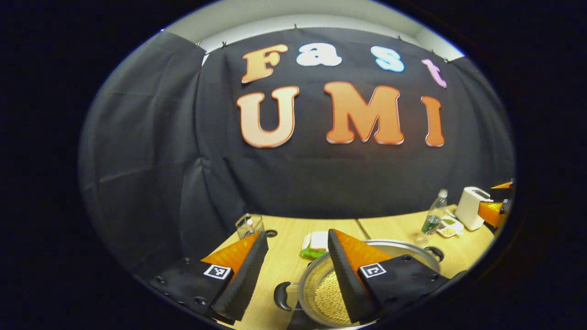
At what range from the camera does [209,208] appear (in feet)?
2.14

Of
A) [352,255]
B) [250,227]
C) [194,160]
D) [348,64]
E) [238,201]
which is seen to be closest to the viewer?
[352,255]

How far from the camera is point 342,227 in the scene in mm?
526

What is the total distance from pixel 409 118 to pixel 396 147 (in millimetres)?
171

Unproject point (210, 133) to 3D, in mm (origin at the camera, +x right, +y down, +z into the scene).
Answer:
(-428, -192, 668)

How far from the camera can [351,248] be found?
0.09 m

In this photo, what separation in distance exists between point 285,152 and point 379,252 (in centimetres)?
59.9

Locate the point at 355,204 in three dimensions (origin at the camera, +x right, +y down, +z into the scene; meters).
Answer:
(0.297, 0.207, 0.620)

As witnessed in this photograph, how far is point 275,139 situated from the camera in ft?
2.09

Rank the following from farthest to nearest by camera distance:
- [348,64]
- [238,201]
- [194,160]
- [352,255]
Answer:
1. [238,201]
2. [194,160]
3. [348,64]
4. [352,255]

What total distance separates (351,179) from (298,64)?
0.68 meters

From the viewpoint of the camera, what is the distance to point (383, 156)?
55.2cm

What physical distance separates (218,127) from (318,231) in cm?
74.1

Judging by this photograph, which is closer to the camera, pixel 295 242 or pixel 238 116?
pixel 295 242

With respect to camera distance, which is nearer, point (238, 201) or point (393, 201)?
point (393, 201)

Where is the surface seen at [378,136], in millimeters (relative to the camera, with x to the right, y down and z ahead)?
(366, -142, 534)

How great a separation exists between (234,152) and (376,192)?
2.421ft

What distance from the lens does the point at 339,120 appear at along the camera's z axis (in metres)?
0.56

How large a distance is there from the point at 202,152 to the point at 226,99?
1.170ft

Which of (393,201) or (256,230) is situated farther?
(393,201)

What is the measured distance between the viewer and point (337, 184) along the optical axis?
2.055 ft

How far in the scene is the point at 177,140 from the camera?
546 millimetres

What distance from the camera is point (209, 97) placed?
64.7 centimetres
